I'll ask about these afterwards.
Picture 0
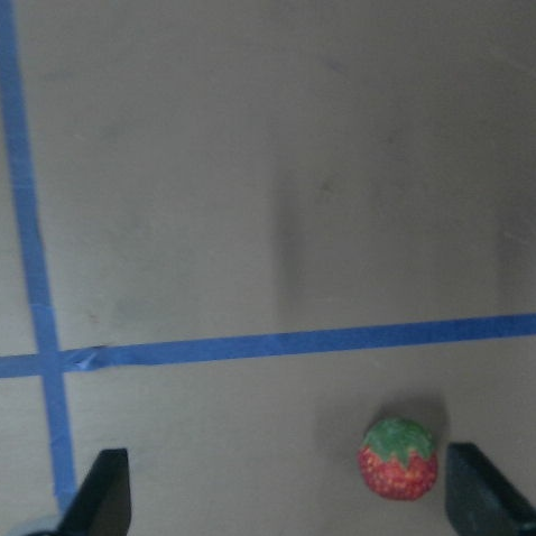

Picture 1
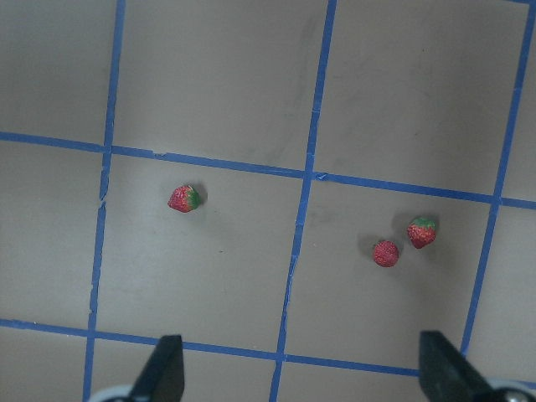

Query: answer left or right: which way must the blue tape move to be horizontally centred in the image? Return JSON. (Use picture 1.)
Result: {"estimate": "right"}
